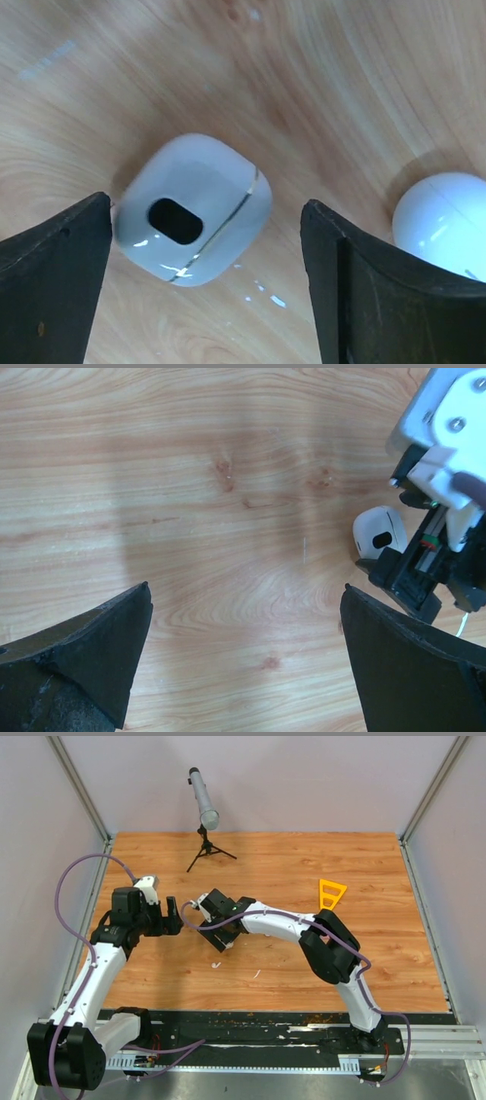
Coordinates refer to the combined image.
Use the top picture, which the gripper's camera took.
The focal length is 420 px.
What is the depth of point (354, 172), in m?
0.158
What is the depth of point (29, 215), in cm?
15.9
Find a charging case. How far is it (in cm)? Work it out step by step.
Pixel: (193, 210)
Opposite edges: (144, 268), (239, 153)
Apparent size = sqrt((239 - 144)^2 + (268 - 153)^2) = 149 px
Real size ≈ 5.0 cm
Distance from the camera = focal length * real size / apparent size = 420 * 5.0 / 149 = 14.1 cm
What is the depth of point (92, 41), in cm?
13.5
